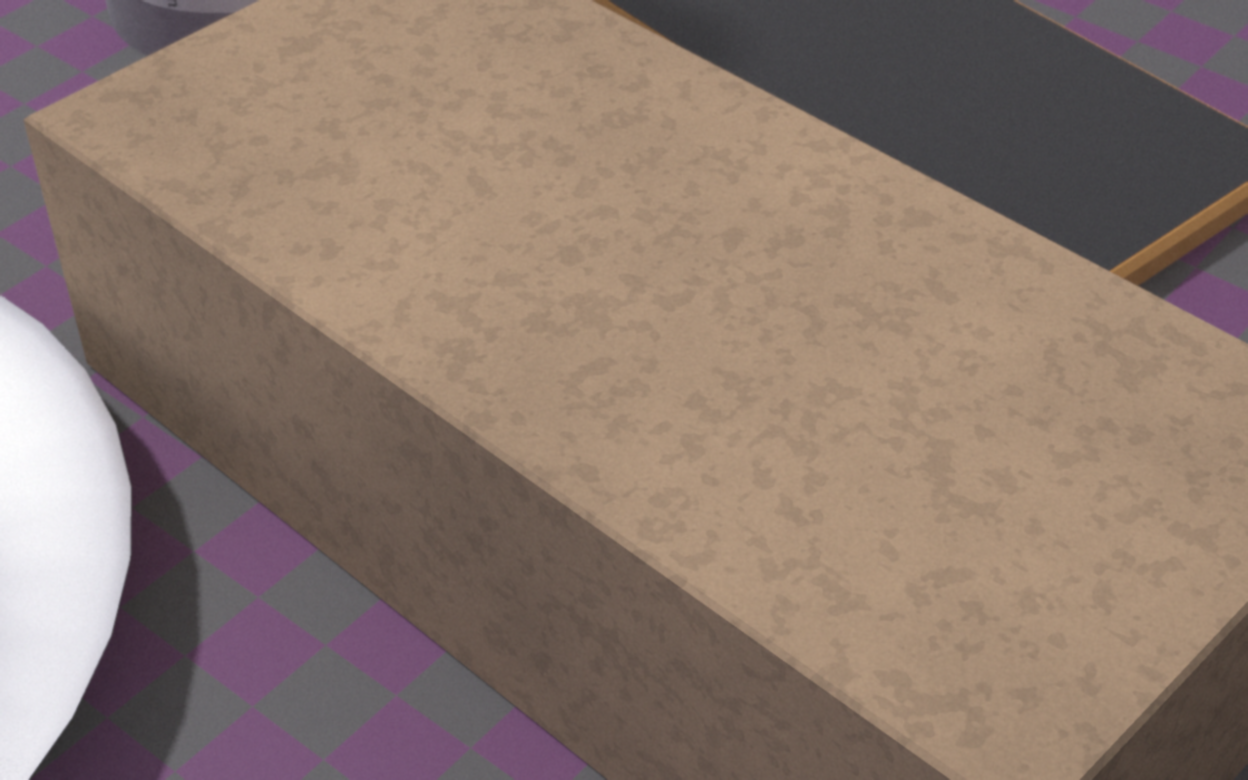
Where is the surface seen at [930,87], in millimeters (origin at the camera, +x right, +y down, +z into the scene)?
(64, -63, 409)

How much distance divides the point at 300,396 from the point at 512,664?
52 mm

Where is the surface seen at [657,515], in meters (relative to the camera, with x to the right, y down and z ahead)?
(0.004, 0.016, 0.256)

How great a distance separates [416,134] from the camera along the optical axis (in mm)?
317

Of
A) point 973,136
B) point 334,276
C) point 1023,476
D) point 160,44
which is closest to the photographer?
point 1023,476

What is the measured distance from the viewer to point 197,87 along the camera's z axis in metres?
0.326

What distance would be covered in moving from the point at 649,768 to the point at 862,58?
0.192 meters

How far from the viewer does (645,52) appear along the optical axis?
13.14 inches

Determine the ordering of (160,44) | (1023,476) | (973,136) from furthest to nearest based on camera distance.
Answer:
(160,44) > (973,136) > (1023,476)

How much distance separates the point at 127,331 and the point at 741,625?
143 millimetres

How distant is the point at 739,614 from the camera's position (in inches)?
9.58

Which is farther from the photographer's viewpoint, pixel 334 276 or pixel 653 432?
pixel 334 276

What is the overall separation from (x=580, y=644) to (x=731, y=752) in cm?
2.8

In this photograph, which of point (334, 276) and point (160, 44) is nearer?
point (334, 276)

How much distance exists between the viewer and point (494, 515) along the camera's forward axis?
27.4cm

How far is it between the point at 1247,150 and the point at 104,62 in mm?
244

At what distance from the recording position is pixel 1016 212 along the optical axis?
0.379 metres

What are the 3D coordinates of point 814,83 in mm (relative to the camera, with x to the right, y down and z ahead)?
(40, -64, 410)

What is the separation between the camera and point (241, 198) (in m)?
0.305

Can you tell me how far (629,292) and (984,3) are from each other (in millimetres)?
179

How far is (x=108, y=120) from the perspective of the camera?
12.58 inches

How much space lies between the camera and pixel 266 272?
0.291 meters

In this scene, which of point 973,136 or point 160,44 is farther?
point 160,44
